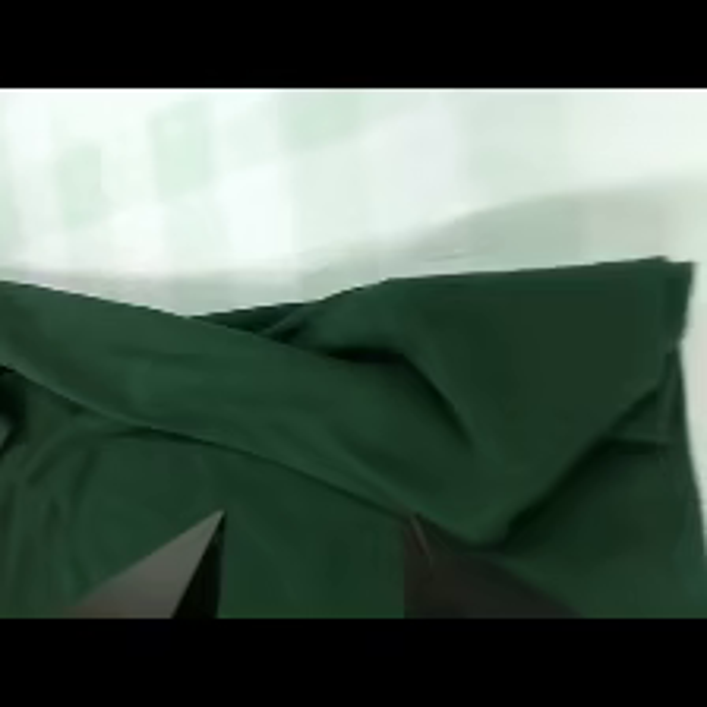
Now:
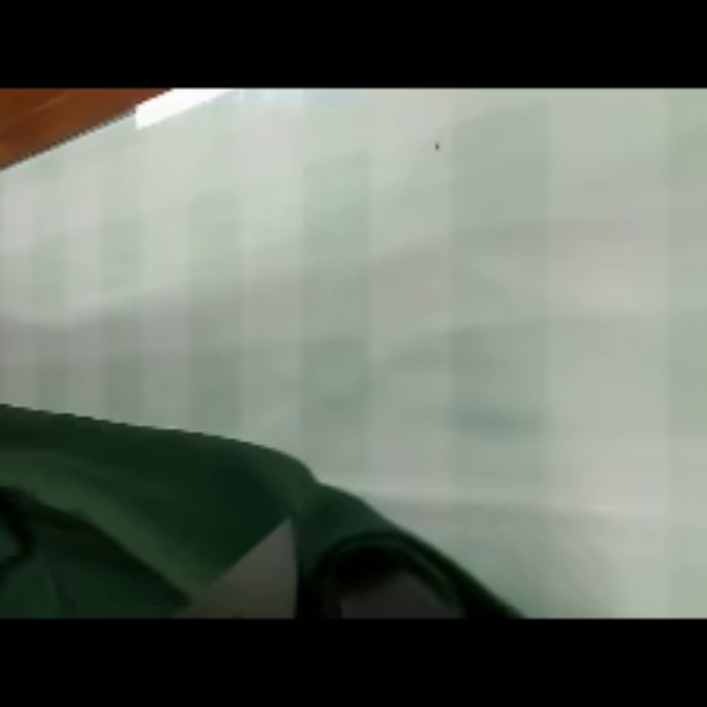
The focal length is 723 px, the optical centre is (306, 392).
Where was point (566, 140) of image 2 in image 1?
out of view
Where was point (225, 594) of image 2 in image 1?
on the gripper
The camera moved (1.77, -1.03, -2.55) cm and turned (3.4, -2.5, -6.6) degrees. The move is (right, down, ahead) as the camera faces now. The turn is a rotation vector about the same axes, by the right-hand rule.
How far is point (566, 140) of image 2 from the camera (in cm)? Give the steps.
Match in image 1: out of view, so can't triangulate
Depth ≈ 26.8 cm
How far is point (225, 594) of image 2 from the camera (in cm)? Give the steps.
Match in image 1: it moves with the camera, so can't triangulate
Depth ≈ 13.9 cm
